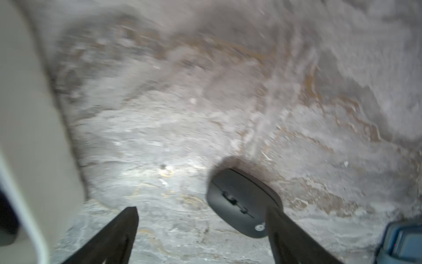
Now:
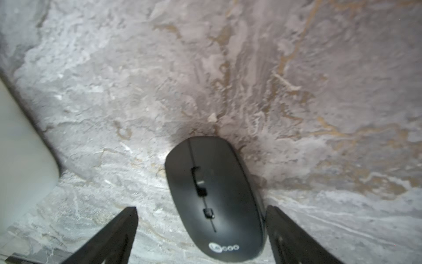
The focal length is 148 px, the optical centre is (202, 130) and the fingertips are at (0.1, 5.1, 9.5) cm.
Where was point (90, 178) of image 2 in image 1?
[114, 207]
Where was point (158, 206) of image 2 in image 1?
[175, 225]
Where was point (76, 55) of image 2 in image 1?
[150, 122]
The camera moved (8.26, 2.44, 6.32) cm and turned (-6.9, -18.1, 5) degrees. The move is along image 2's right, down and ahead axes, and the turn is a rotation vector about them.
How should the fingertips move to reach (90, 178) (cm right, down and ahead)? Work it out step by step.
In image 1: (114, 207)
Lens distortion: small
Corrected for the turn = (114, 207) rotated by (6.9, 18.1, -5) degrees = (176, 183)
Disparity in x = 176 − 90 = 86 px
Pixels from centre = 176 − 202 = -26 px
Depth = (focal length × move right − pixels from centre × move ahead) ÷ disparity = (148 × 8.26 − (-26) × 6.32) ÷ 86 = (1222.48 − (-164.32)) ÷ 86 = 1386.8 ÷ 86 = 16.1 cm
Right of the camera ≈ -12.3 cm
Down from the camera ≈ 4.9 cm
From the fingertips = (right, down, depth) − fingertips = (-12.3, 4.9, 16.1) − (0.1, 5.1, 9.5) = (-12.4, -0.2, 6.6) cm
Between the fingers? no
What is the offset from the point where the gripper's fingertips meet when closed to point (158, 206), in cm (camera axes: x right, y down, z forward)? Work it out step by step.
In image 1: (175, 225)
Lens distortion: small
Corrected for the turn = (175, 225) rotated by (6.9, 18.1, -5) degrees = (230, 201)
Disparity in x = 230 − 158 = 72 px
Pixels from centre = 230 − 202 = 28 px
Depth = (focal length × move right − pixels from centre × move ahead) ÷ disparity = (148 × 8.26 − 28 × 6.32) ÷ 72 = (1222.48 − 176.96) ÷ 72 = 1045.52 ÷ 72 = 14.5 cm
Right of the camera ≈ -4.3 cm
Down from the camera ≈ 6.9 cm
From the fingertips = (right, down, depth) − fingertips = (-4.3, 6.9, 14.5) − (0.1, 5.1, 9.5) = (-4.4, 1.8, 5.0) cm
Between the fingers? no
